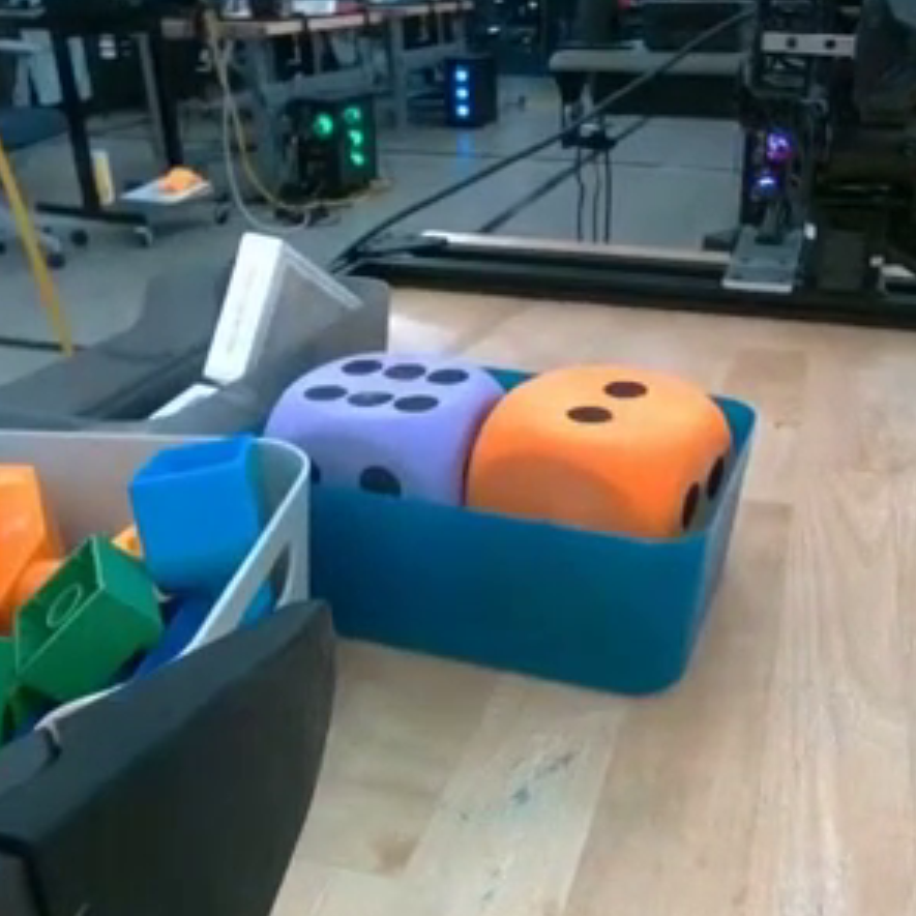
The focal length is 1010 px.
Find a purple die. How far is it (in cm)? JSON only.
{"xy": [377, 430], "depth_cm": 36.1}
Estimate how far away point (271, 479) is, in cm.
34.0
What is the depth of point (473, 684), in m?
0.356
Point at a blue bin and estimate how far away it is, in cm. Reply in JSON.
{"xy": [516, 585], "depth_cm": 33.9}
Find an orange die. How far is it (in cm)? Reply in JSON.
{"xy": [597, 451], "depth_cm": 34.7}
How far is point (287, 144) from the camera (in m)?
4.507
